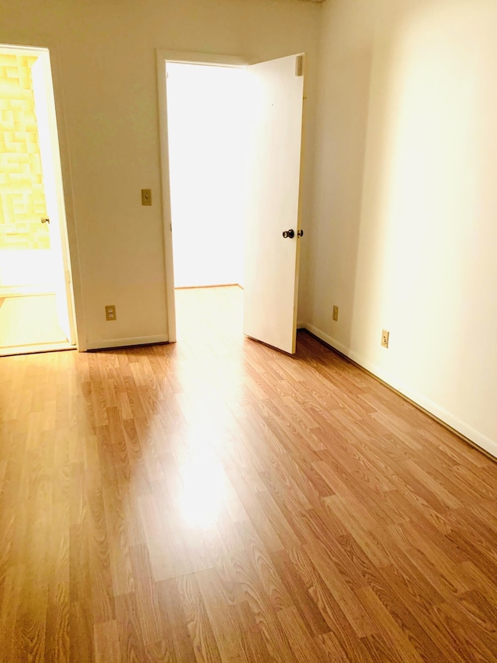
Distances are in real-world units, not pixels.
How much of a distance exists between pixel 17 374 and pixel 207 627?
2.35 metres

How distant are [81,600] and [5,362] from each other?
2.31 m

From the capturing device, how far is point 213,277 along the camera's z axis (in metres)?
5.78

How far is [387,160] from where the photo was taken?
2928 mm

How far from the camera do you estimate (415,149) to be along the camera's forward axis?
8.77 feet

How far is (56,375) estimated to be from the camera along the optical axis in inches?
126

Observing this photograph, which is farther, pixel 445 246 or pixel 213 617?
pixel 445 246

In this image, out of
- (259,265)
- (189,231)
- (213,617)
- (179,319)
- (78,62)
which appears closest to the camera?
(213,617)

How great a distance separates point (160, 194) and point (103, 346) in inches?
48.4

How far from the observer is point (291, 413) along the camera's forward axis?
273 centimetres

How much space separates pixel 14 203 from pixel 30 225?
267 millimetres

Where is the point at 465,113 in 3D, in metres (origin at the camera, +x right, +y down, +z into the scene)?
(1.05, -1.06, 2.31)

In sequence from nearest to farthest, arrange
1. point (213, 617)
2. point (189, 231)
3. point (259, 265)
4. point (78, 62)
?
point (213, 617) → point (78, 62) → point (259, 265) → point (189, 231)

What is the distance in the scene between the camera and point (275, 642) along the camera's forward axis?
4.55 ft

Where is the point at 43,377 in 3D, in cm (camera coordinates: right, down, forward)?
(-137, 30, 316)

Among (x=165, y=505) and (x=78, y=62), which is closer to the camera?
(x=165, y=505)

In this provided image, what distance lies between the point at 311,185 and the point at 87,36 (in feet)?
6.21

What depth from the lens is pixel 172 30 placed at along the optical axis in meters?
3.23

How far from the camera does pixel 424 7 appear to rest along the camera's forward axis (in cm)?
251

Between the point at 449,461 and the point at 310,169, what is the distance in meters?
2.53

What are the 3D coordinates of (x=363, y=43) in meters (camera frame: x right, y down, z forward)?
(0.74, -1.86, 3.07)

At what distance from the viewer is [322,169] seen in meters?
3.73

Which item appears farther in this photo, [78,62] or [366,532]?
[78,62]
